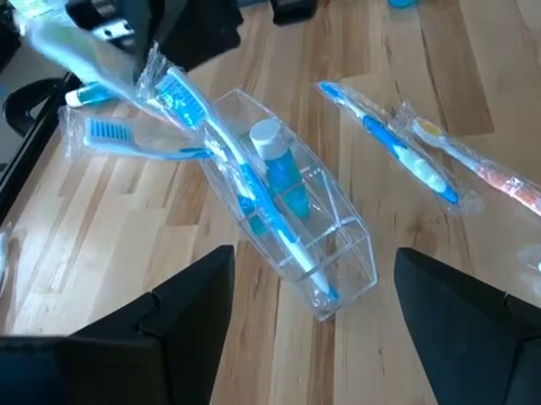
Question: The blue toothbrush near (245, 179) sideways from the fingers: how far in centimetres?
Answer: I'd say 3.2 cm to the left.

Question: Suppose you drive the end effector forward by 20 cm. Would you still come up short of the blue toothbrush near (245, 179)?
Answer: no

